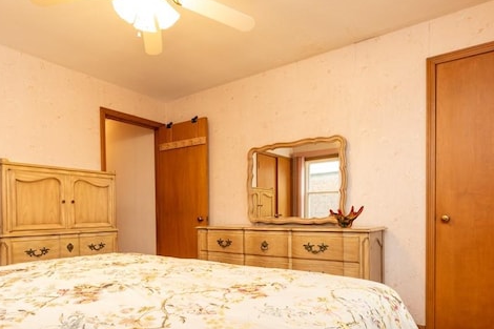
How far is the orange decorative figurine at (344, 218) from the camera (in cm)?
268.9
